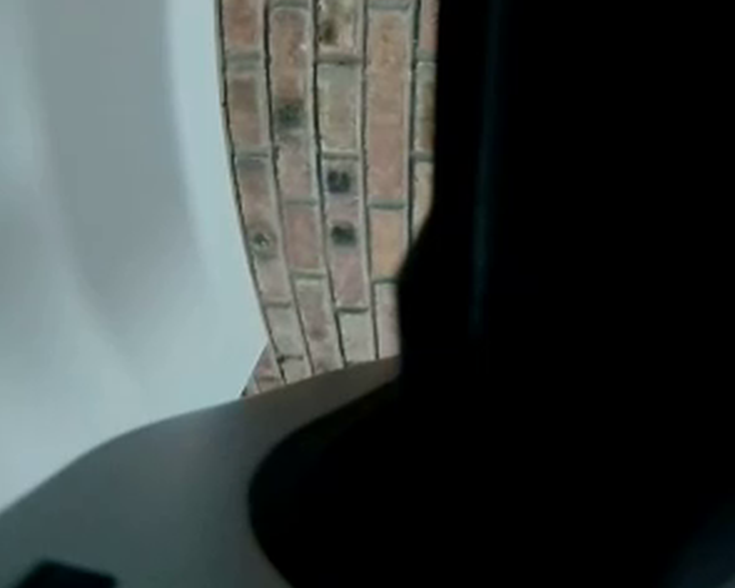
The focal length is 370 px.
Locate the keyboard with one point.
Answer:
(726, 83)

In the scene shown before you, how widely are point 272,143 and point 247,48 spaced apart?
13.3 centimetres

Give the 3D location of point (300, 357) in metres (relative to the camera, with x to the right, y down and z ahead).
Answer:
(-0.130, 0.123, 0.789)

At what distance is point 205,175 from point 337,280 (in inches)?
10.14

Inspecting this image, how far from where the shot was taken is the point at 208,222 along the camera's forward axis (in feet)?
1.784

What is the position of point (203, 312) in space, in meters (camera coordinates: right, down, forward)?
(-0.231, 0.033, 0.565)

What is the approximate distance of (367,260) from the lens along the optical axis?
61.7cm

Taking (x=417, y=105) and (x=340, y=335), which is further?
(x=340, y=335)

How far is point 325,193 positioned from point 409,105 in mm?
180

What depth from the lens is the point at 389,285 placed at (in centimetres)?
64.2

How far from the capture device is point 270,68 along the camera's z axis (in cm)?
45.5

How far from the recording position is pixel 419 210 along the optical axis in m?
0.547

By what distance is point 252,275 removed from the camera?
67.7cm

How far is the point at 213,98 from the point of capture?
482 mm

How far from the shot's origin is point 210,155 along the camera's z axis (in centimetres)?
51.4

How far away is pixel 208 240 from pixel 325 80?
0.897 feet
